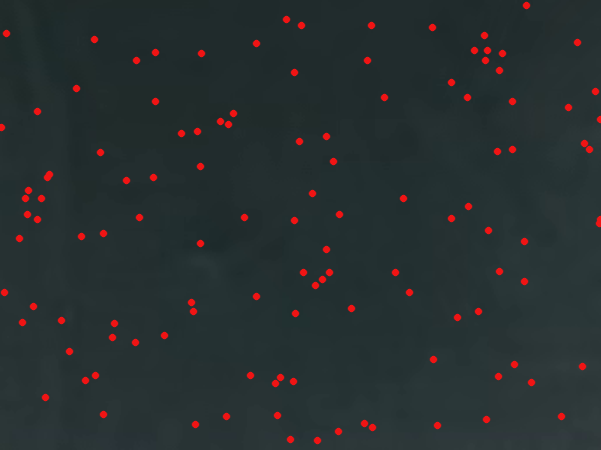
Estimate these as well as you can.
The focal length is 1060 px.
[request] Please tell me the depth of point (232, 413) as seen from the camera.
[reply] 16.0 inches
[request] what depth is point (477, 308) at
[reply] 16.9 inches
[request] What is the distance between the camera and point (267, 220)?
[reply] 18.3 inches
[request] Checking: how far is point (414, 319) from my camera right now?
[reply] 16.9 inches
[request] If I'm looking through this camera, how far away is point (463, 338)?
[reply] 16.6 inches
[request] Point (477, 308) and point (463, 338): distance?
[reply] 0.6 inches
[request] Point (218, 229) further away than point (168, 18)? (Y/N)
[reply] N
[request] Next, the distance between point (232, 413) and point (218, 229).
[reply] 3.5 inches
